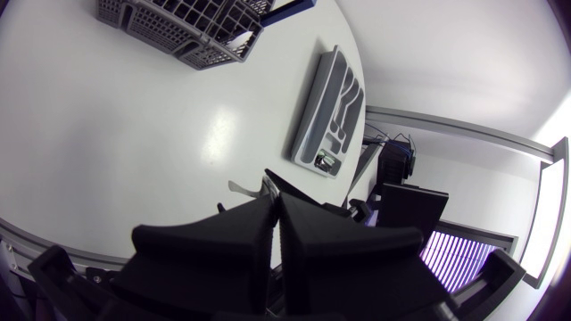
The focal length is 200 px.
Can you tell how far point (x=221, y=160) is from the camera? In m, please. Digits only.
0.373
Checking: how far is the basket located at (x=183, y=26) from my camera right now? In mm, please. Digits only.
164
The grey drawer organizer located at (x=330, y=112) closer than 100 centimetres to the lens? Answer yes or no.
Yes.
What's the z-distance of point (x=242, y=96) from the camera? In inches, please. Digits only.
15.1
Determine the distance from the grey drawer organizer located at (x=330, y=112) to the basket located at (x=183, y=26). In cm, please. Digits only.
46.9
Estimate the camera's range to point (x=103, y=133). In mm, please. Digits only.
208
